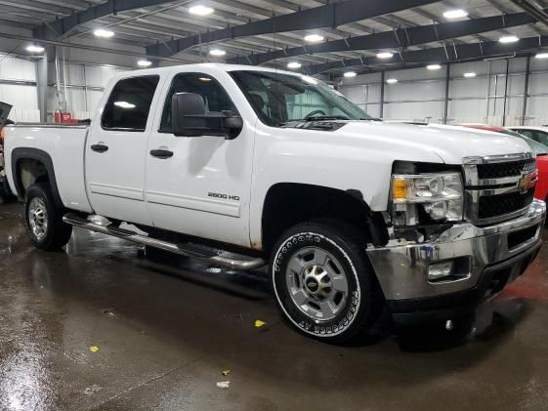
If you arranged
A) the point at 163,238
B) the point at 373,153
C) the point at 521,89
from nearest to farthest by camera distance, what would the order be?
1. the point at 373,153
2. the point at 163,238
3. the point at 521,89

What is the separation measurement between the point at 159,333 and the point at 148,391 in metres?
0.80

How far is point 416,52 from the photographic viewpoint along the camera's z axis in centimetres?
2088

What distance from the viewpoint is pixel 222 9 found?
14402 mm

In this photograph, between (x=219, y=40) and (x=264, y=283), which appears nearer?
(x=264, y=283)

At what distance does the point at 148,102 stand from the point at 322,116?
1569 mm

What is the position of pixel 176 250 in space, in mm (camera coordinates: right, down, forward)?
(-811, 373, 3979)

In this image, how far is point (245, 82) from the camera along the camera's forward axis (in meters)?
3.82

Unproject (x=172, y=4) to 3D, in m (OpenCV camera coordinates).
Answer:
(-2.48, -4.92, 11.70)

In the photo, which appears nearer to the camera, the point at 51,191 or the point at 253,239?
the point at 253,239

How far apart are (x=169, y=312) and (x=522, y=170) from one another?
2.81 meters

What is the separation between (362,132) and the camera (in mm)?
3073

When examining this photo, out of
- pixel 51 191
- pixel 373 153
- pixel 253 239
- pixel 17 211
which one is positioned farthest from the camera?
pixel 17 211

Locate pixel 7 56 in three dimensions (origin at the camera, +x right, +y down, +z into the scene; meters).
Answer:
(-9.61, -5.39, 17.24)

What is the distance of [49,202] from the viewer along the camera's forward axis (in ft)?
17.5

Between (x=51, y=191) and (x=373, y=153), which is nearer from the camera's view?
(x=373, y=153)

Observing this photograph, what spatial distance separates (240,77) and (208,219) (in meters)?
1.17

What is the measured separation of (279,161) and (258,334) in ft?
4.08

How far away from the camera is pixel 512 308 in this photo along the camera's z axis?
3966 mm

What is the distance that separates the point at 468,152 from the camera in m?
2.87

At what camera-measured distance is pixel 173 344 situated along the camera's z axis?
3.27 meters

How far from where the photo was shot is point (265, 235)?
3462 mm

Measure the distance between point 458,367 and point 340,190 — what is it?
1312 mm
